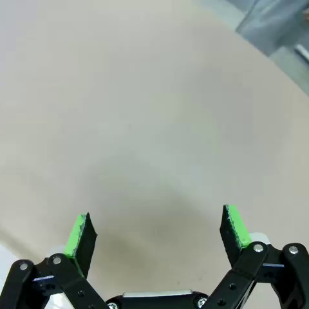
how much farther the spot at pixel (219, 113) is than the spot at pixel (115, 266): 0.04 m
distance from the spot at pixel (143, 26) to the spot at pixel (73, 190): 0.21 m
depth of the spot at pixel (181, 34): 0.27 m
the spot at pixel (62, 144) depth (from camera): 0.24 m
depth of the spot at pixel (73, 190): 0.23 m
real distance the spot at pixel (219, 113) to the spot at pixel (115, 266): 0.21 m
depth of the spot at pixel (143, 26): 0.27 m
